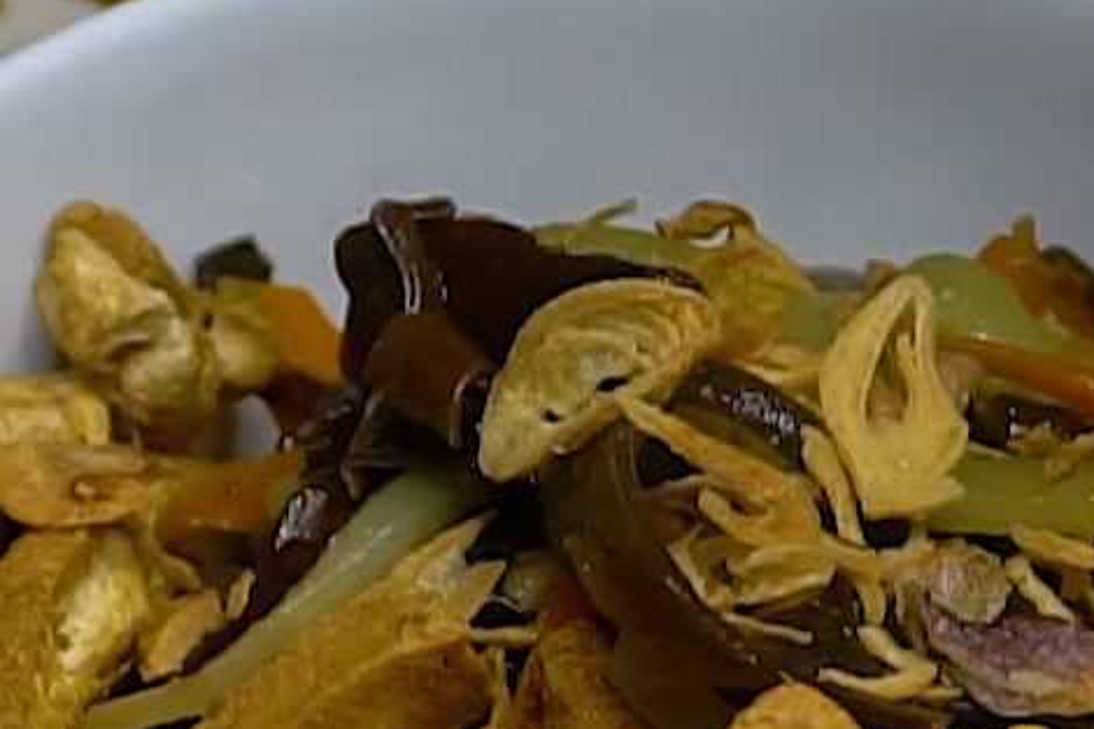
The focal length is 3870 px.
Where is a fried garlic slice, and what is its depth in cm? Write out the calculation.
Location: (894, 404)
Endpoints: (883, 287), (904, 518)
Span in pixels = √((904 − 883)² + (518 − 287)²) = 232 px
Actual span ≈ 1.8 cm
Depth = focal length × actual span ÷ span in pixels = 3870 × 1.8 ÷ 232 = 30.0 cm
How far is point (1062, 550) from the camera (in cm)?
30.0
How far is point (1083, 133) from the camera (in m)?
0.372
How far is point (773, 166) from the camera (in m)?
0.369
